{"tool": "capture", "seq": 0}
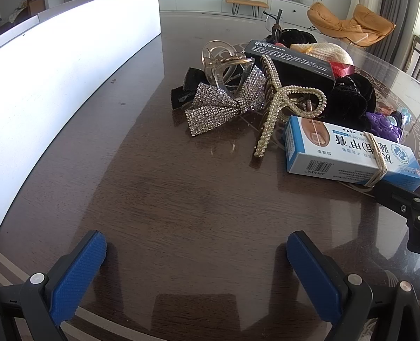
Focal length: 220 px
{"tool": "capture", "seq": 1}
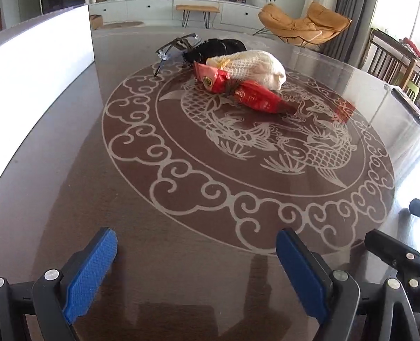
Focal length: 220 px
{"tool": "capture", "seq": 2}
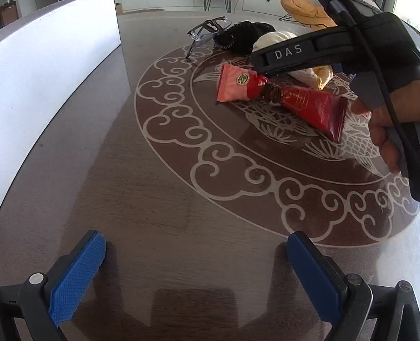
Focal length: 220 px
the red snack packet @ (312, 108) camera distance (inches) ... 6.4
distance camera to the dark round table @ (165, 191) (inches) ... 5.2
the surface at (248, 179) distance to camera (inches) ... 5.5
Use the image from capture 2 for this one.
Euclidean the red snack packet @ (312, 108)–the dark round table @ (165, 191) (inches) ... 5.4
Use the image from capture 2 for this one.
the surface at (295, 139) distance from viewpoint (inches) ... 6.6
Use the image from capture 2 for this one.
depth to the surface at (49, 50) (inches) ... 5.3
